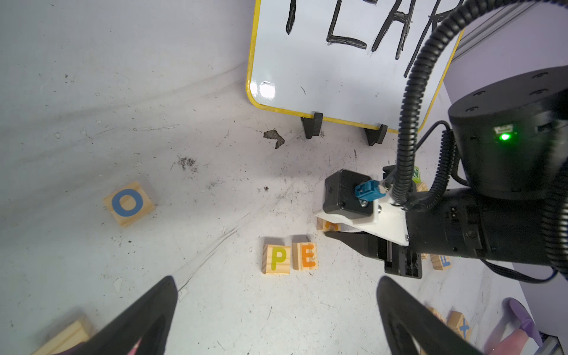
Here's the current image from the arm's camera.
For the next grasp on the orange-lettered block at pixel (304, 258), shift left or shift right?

Right

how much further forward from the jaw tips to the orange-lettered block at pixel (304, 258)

11.2 cm

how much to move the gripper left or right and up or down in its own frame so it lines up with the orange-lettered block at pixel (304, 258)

Right: 3.1 cm and down: 10.7 cm

